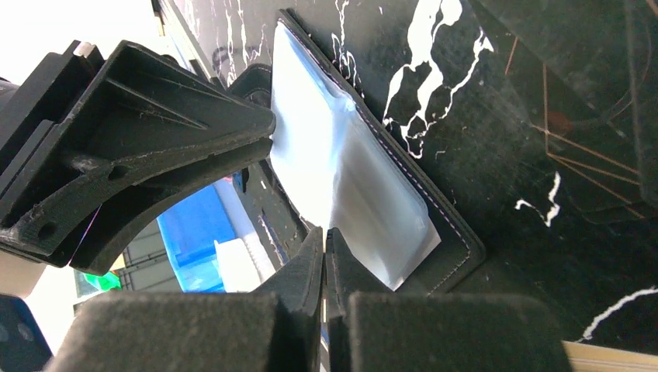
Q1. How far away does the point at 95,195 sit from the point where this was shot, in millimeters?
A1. 140 mm

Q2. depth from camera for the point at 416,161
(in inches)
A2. 4.9 in

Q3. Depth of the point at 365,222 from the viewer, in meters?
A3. 0.148 m

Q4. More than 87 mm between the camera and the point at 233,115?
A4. yes

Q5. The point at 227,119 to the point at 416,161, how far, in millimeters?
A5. 101 mm

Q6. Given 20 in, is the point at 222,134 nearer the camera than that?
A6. yes

